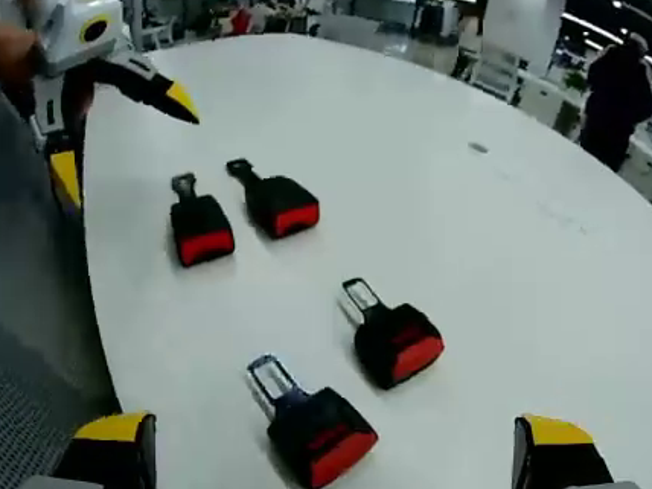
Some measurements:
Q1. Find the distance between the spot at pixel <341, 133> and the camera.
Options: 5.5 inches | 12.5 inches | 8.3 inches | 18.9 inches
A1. 18.9 inches

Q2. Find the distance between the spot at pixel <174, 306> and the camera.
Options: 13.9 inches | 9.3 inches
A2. 9.3 inches

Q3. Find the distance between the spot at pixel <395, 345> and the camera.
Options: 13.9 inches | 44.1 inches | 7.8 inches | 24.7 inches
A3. 7.8 inches

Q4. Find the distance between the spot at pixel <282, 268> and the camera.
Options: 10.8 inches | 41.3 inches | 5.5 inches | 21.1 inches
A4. 10.8 inches

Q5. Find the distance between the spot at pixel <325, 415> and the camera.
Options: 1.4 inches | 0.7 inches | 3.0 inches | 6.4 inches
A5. 6.4 inches

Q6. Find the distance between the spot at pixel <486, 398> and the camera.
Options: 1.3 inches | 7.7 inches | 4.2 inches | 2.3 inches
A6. 7.7 inches

